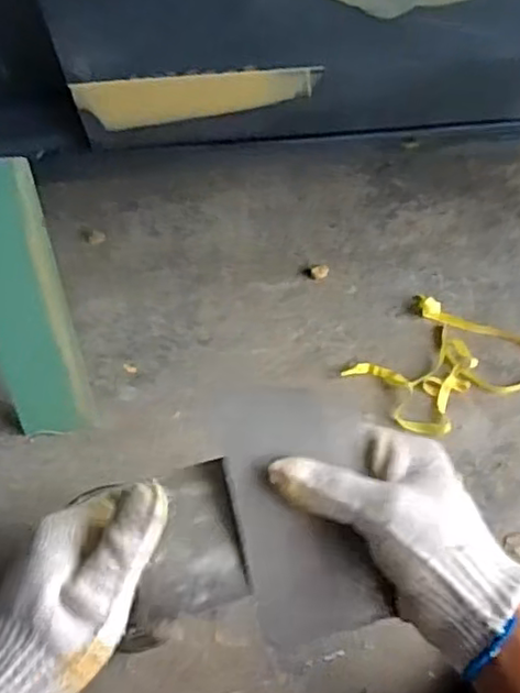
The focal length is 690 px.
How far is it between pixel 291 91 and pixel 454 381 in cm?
50.7

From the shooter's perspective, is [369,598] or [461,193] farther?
[461,193]

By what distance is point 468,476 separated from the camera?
3.024ft

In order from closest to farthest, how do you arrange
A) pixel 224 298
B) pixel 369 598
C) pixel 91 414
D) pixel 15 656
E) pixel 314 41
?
pixel 15 656, pixel 369 598, pixel 314 41, pixel 91 414, pixel 224 298

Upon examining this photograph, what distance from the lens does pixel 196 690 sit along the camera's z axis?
0.82 meters

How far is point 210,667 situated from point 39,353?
0.45 metres

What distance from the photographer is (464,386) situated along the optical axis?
1015 mm

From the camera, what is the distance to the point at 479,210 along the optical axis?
1186 mm

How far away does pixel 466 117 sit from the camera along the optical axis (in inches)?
29.84

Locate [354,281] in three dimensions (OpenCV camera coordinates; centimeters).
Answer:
(15.6, -10.6, 113.0)

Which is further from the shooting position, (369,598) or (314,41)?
(314,41)

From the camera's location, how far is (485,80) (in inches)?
28.35

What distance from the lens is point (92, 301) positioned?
1103mm

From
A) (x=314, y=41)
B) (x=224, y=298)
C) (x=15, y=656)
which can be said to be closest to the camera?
(x=15, y=656)

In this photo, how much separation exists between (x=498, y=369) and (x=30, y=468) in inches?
27.89

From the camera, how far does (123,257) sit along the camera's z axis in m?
1.22

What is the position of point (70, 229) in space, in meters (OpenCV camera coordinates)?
(-0.331, -0.206, 1.266)

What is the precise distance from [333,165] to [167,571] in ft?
3.31

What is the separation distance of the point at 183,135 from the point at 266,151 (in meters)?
0.46

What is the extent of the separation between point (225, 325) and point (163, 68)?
52.6 centimetres

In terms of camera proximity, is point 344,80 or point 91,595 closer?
point 91,595

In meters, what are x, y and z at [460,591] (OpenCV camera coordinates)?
(0.093, 0.114, 0.313)

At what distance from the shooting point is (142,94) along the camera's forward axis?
0.72 m
